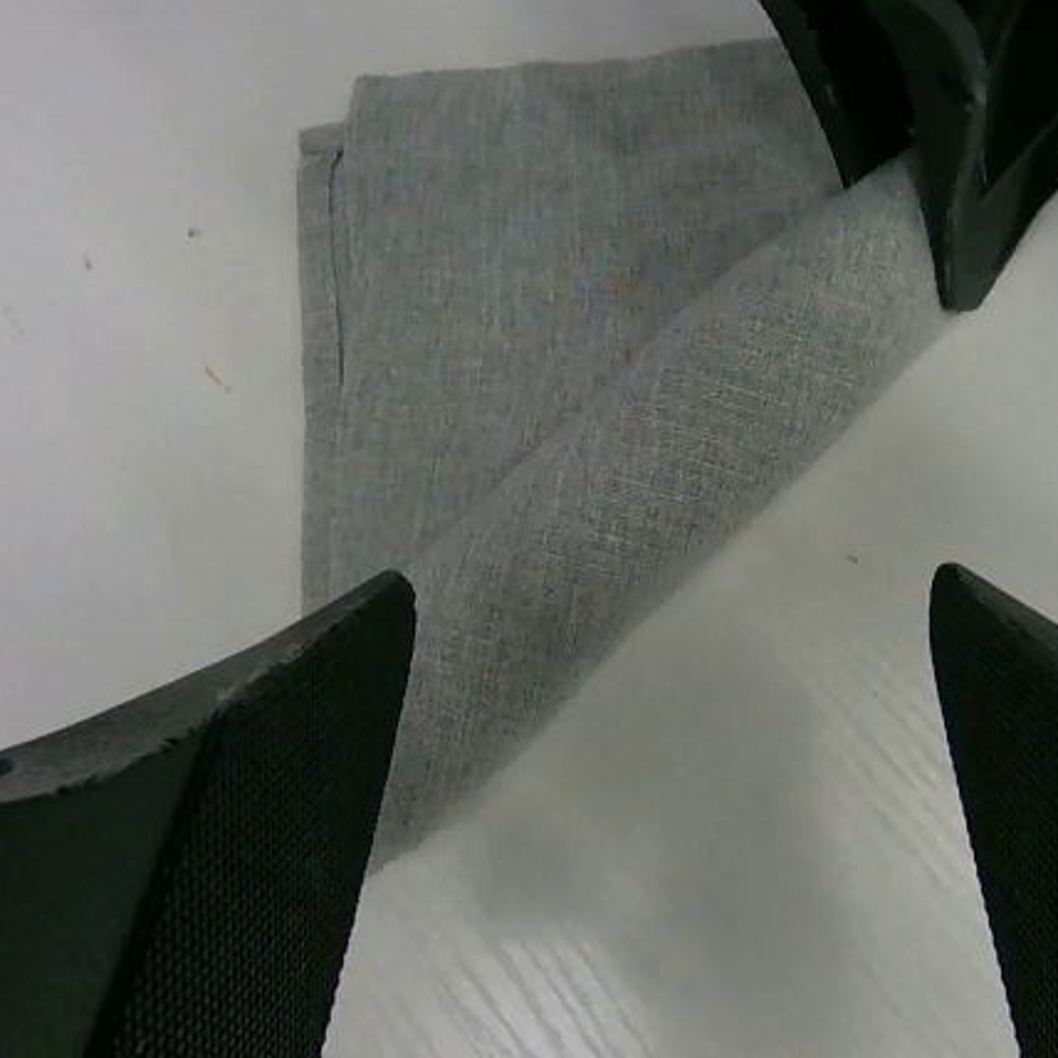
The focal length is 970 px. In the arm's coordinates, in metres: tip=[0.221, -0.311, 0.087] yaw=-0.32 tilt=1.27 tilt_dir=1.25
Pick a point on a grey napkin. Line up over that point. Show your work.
Grey napkin: pixel (601, 302)
Going straight down, the gripper lands at: (674, 679)
Error right in the picture: about -0.018 m
Error up in the picture: about 0.095 m
Picture right, in the arm's axes = (cos(yaw), sin(yaw)) = (cos(-0.32), sin(-0.32)) = (0.949, -0.315)
Picture up, in the arm's axes = (-sin(yaw), cos(yaw)) = (0.315, 0.949)
Move = error right * picture right + error up * picture up = -0.018 * (0.949, -0.315) + 0.095 * (0.315, 0.949) = (0.013, 0.096) m
New position = tip + move = (0.221, -0.311) + (0.013, 0.096) = (0.234, -0.215) m
Distance to move = sqrt(0.013^2 + 0.096^2) = 0.097 m
Lined up before moving (within 0.02 m)? 0.097 >= 0.02, so no
